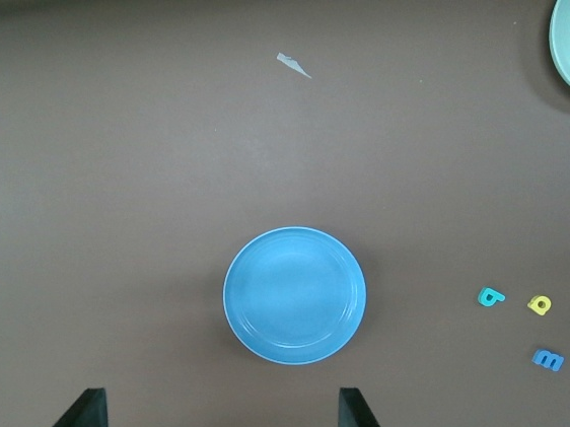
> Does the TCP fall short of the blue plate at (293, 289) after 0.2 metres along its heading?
yep
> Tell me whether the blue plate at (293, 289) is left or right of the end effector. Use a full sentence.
Compared with the jaws, the blue plate at (293, 289) is off to the right.
